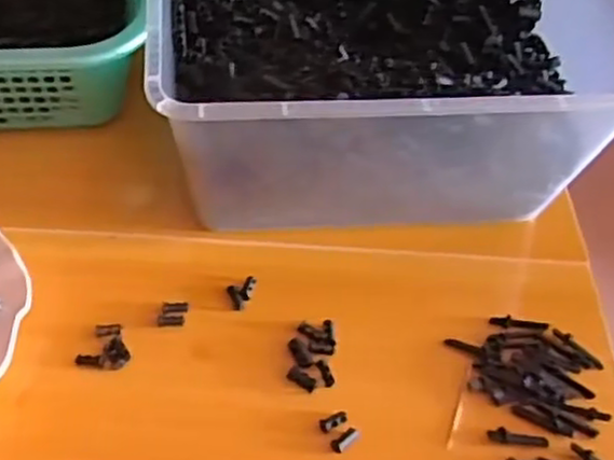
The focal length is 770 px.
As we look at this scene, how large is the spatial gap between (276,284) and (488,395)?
5.60 inches

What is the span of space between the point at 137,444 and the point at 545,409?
23.7 cm

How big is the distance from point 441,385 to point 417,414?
0.03 meters

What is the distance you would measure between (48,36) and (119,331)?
268mm

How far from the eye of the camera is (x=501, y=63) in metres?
0.55

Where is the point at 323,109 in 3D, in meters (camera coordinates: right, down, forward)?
(0.008, -0.065, 0.411)

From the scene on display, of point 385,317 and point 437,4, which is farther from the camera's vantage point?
point 437,4

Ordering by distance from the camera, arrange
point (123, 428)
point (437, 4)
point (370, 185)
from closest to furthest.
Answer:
point (123, 428), point (370, 185), point (437, 4)

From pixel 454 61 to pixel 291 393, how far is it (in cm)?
25.3

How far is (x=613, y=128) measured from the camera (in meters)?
0.47

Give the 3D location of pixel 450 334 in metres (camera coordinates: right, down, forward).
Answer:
(0.088, 0.064, 0.496)

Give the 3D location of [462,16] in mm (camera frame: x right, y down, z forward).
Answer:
(114, -158, 569)

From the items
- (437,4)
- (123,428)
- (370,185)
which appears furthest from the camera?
(437,4)

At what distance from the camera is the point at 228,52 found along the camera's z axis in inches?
20.63

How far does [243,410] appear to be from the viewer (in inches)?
17.95

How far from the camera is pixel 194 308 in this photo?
487 millimetres

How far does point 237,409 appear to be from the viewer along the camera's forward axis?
456 millimetres

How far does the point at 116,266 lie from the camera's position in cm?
49.1

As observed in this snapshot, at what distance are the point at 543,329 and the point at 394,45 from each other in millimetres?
222

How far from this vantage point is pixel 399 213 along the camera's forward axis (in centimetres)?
54.2

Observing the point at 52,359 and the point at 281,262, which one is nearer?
the point at 52,359

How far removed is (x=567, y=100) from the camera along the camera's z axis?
16.74 inches

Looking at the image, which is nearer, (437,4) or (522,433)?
(522,433)
